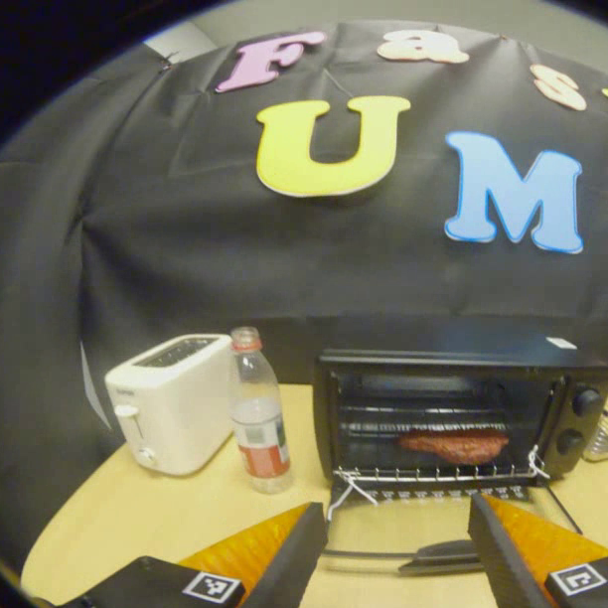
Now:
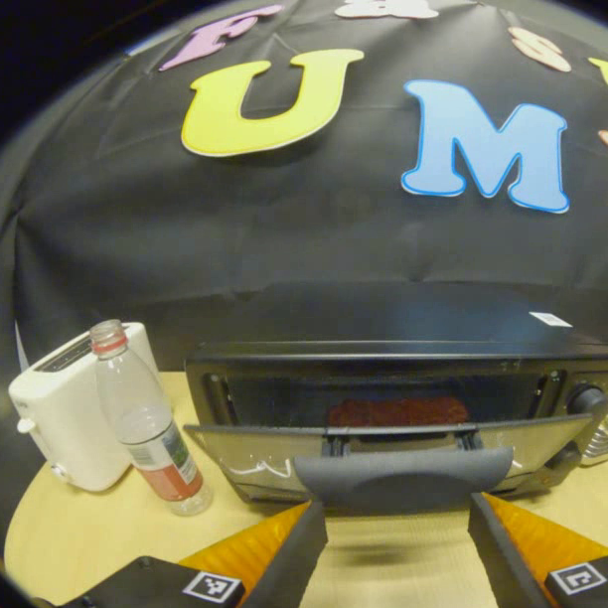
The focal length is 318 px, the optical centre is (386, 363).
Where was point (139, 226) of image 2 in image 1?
[210, 250]
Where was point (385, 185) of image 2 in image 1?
[432, 231]
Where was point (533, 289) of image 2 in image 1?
[551, 320]
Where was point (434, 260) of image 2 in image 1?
[471, 296]
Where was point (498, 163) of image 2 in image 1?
[523, 210]
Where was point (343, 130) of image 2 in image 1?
[396, 178]
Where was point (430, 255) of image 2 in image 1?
[468, 292]
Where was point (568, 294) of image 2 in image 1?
[581, 324]
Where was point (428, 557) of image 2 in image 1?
hidden
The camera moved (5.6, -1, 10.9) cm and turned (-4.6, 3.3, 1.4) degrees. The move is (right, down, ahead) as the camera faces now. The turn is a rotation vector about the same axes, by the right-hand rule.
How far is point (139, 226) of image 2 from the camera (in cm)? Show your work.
In image 1: (210, 250)
Lens distortion: too large to triangulate
Depth by eye ≈ 41.5 cm
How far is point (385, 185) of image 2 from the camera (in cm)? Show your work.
In image 1: (432, 231)
Lens distortion: too large to triangulate
Depth by eye ≈ 47.5 cm
